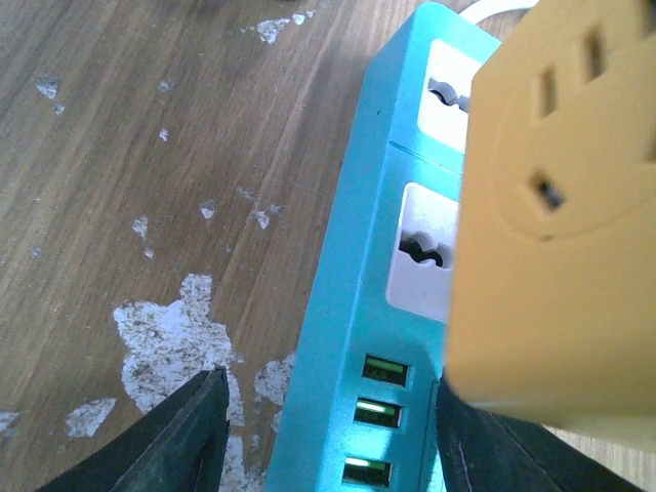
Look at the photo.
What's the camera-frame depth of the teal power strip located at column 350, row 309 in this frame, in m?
0.095
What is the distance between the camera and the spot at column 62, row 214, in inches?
3.9
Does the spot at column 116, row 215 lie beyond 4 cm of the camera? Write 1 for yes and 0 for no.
1
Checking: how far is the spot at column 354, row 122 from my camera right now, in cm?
13.8
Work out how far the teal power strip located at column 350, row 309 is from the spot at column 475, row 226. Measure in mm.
45
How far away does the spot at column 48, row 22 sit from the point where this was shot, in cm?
10.7
